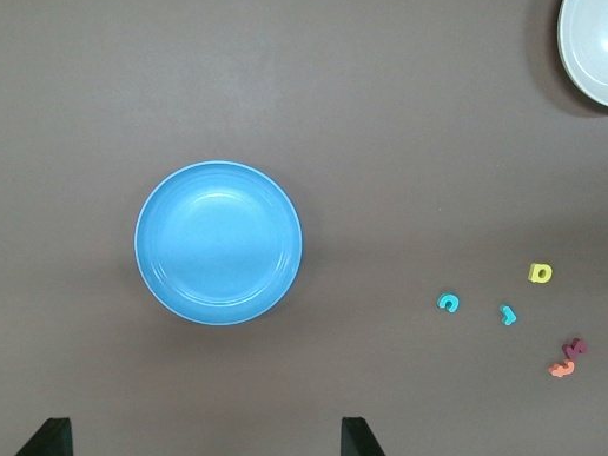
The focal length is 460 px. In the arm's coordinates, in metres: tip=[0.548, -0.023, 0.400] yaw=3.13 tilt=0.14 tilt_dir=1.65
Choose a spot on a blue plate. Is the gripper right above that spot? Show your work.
Blue plate: pixel (218, 231)
Where the gripper would land: (223, 231)
Offset right in the picture ≈ -0.006 m
Offset up in the picture ≈ 0.000 m
Picture right, in the arm's axes = (cos(yaw), sin(yaw)) = (cos(3.13), sin(3.13)) = (-1.000, 0.012)
Picture up, in the arm's axes = (-sin(yaw), cos(yaw)) = (-0.012, -1.000)
Move = offset right × picture right + offset up × picture up = -0.006 × (-1.000, 0.012) + 0.000 × (-0.012, -1.000) = (0.006, 0.000) m
Target = tip + move = (0.548, -0.023) + (0.006, 0.000) = (0.554, -0.023) m
Length of the move = √(0.006² + 0.000²) = 0.006 m
Lined up (within 0.02 m)? 0.006 < 0.02, so yes
